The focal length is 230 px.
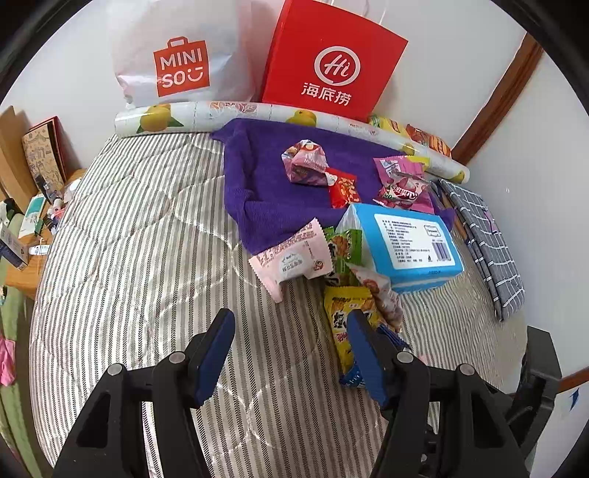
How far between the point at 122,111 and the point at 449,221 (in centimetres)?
58.3

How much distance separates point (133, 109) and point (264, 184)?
277mm

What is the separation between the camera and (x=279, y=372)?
174 mm

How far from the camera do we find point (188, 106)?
27.4 centimetres

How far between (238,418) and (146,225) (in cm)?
21.6

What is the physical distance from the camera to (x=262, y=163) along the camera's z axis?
1.002ft

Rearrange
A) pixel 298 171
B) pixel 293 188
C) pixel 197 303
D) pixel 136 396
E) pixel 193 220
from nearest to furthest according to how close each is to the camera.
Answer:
pixel 136 396
pixel 197 303
pixel 193 220
pixel 298 171
pixel 293 188

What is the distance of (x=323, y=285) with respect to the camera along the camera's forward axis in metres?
0.230

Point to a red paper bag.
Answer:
[331, 63]

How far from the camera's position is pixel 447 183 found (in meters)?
0.408

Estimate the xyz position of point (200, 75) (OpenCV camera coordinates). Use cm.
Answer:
(-14.1, -28.3, 25.0)

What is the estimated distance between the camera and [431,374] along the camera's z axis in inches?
2.59

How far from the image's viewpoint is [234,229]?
0.792 feet

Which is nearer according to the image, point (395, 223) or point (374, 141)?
point (395, 223)

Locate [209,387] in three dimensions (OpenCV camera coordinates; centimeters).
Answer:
(-3.1, 5.1, 7.2)

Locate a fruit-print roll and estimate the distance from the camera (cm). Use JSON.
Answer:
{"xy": [221, 114], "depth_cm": 29.5}

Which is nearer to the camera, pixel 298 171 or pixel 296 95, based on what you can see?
pixel 298 171

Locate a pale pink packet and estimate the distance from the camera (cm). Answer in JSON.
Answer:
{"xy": [295, 257], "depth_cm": 20.0}

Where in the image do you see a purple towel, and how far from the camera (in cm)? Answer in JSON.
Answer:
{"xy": [265, 191], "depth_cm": 27.5}

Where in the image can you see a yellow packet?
(342,319)

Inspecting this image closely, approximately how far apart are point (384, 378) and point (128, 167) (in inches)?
14.58

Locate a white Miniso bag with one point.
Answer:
(180,66)

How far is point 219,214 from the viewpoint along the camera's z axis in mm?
246
